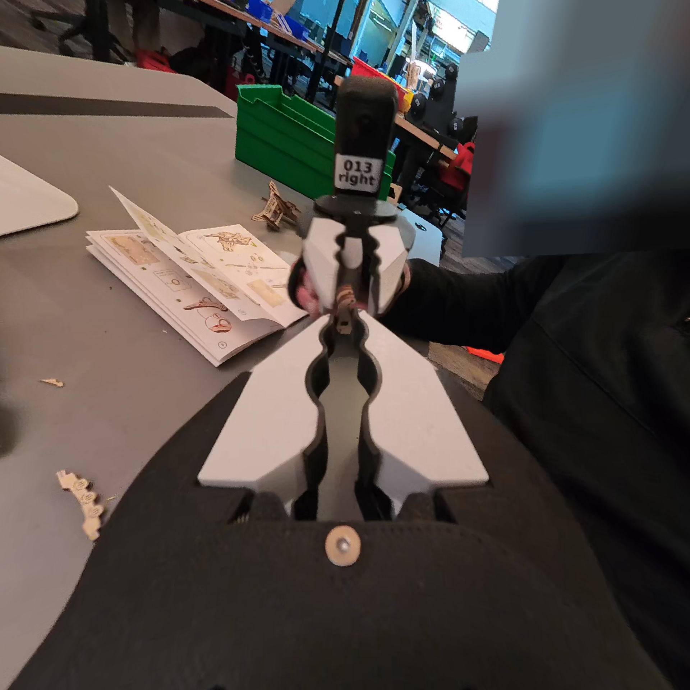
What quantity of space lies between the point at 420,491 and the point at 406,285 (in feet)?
0.885

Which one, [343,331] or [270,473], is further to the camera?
[343,331]

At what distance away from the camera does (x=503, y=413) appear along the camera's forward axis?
0.237m

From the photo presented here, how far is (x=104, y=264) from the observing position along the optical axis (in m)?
0.252

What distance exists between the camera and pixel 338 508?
8.20 inches

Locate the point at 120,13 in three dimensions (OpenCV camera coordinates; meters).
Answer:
(-1.594, -2.348, 2.053)

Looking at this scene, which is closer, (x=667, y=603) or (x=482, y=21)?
(x=667, y=603)

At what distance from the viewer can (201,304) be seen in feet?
0.835

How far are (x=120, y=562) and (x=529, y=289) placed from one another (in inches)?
16.84

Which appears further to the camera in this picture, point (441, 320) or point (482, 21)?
point (482, 21)

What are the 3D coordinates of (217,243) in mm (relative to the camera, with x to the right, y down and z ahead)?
(-150, -119, 339)

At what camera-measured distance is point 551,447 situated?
19.4 cm

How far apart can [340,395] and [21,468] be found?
20.8 cm

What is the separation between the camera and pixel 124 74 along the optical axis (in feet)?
1.826

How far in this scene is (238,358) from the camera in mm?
254

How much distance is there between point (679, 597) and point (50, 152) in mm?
611

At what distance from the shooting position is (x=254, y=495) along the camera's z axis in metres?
0.062

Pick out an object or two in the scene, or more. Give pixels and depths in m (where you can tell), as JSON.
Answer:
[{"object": "wooden strip", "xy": [80, 500], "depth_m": 0.151}, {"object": "open instruction booklet", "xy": [194, 276]}, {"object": "grey table", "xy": [112, 392], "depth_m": 0.194}, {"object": "green bin", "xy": [291, 138], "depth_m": 0.480}, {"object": "small wooden assembly", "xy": [276, 209], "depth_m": 0.415}]
